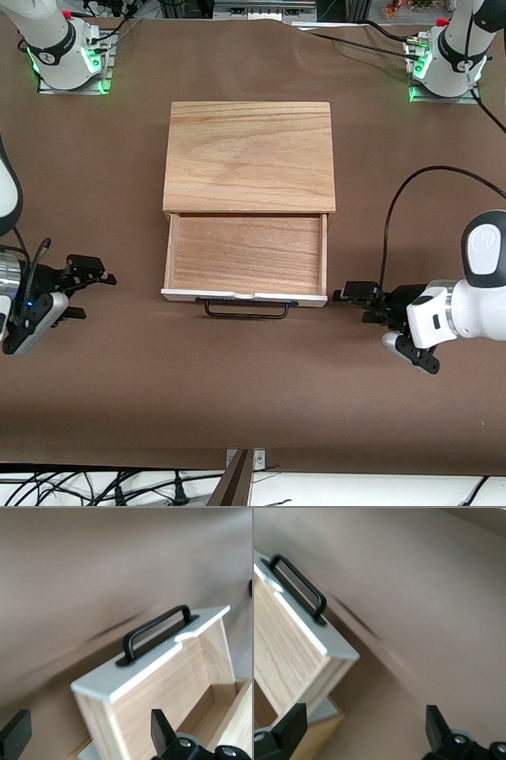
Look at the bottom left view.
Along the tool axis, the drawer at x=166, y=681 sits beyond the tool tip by 8.2 inches.
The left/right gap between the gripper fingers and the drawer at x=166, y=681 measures 4.9 inches right.
